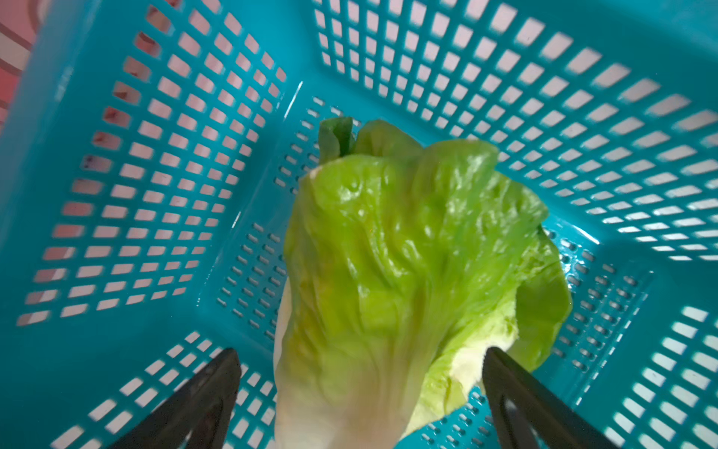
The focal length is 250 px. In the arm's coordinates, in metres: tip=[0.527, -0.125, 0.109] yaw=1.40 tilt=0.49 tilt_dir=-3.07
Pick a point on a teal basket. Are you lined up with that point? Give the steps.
Teal basket: pixel (175, 98)
Spot straight below the gripper: (359, 365)
Offset right in the picture ≈ -0.093 m
Offset up in the picture ≈ 0.109 m
Picture right, in the arm's axes = (cos(yaw), sin(yaw)) = (cos(1.40), sin(1.40)) = (0.170, 0.985)
Picture up, in the arm's axes = (-sin(yaw), cos(yaw)) = (-0.985, 0.170)
Move = offset right × picture right + offset up × picture up = -0.093 × (0.170, 0.985) + 0.109 × (-0.985, 0.170) = (-0.123, -0.073) m
Target = tip + move = (0.527, -0.125) + (-0.123, -0.073) = (0.404, -0.198) m
Distance to move = √((-0.123)² + (-0.073)²) = 0.143 m
Lined up (within 0.02 m)? 0.143 ≥ 0.02, so no
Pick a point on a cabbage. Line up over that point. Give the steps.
Cabbage: pixel (422, 254)
Spot straight below the gripper: (359, 365)
Offset right in the picture ≈ 0.022 m
Offset up in the picture ≈ 0.040 m
Picture right, in the arm's axes = (cos(yaw), sin(yaw)) = (cos(1.40), sin(1.40)) = (0.170, 0.985)
Picture up, in the arm's axes = (-sin(yaw), cos(yaw)) = (-0.985, 0.170)
Move = offset right × picture right + offset up × picture up = 0.022 × (0.170, 0.985) + 0.040 × (-0.985, 0.170) = (-0.036, 0.028) m
Target = tip + move = (0.527, -0.125) + (-0.036, 0.028) = (0.491, -0.097) m
Distance to move = √((-0.036)² + 0.028²) = 0.046 m
Lined up before the move (within 0.02 m)? 0.046 ≥ 0.02, so no
